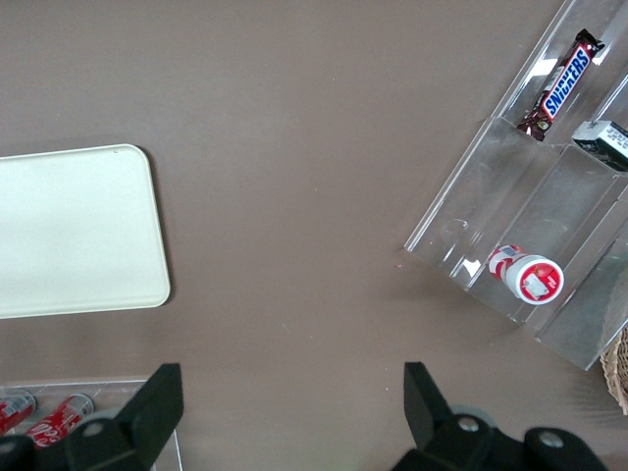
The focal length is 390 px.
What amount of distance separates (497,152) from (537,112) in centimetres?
7.6

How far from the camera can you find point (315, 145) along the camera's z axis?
0.579 meters

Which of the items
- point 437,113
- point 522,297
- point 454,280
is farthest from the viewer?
point 454,280

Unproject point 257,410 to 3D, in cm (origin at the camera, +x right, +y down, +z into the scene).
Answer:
(-10.7, 30.4, 66.7)

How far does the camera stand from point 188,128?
0.587 meters

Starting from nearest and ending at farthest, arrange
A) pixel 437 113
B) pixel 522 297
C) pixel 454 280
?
pixel 522 297 < pixel 437 113 < pixel 454 280

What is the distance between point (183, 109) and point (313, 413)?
0.533 m

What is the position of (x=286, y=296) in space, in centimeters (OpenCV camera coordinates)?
(-5.5, 10.3, 62.6)

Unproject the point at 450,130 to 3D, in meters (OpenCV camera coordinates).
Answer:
(0.189, -0.148, 0.564)

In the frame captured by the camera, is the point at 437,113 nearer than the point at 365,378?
Yes

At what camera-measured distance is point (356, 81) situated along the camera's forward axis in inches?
22.05

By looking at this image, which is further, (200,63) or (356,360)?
(356,360)

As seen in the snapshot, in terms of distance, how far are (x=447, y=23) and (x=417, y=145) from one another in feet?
0.549

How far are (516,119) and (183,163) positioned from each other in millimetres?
486

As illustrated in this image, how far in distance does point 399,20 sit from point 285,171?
0.264m

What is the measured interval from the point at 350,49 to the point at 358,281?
0.342 meters

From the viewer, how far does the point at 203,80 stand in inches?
22.56

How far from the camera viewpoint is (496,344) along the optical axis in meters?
0.620

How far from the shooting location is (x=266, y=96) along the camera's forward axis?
571mm

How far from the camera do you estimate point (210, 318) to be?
641 millimetres

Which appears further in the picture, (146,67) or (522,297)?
(146,67)

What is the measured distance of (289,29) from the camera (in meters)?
0.553

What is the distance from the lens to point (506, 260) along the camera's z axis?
0.449 metres
